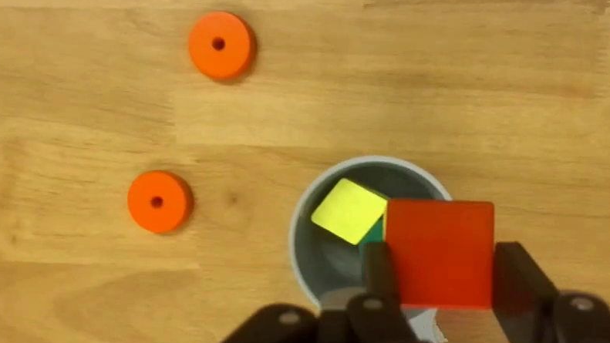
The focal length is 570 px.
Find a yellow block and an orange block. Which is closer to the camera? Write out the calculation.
Yellow block: pixel (348, 212), depth: about 29.3 cm
Orange block: pixel (438, 231), depth: about 17.2 cm
Comparison: 17.2 < 29.3
Closer to the camera: orange block
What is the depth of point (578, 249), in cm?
32.5
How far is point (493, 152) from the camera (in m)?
0.321
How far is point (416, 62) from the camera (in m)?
0.318
